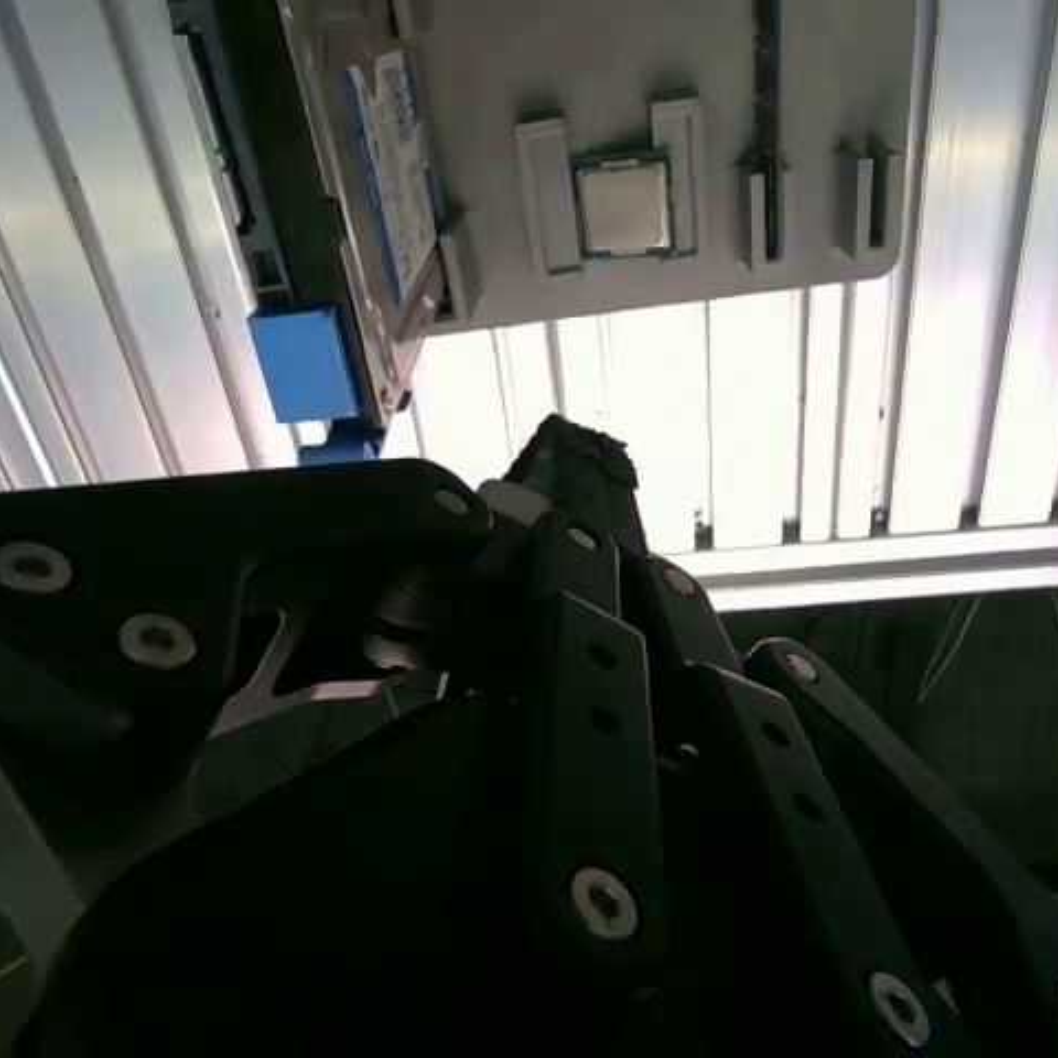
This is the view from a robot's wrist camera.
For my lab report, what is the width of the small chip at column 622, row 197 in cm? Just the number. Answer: 3.2
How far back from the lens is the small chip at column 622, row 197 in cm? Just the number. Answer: 31.3
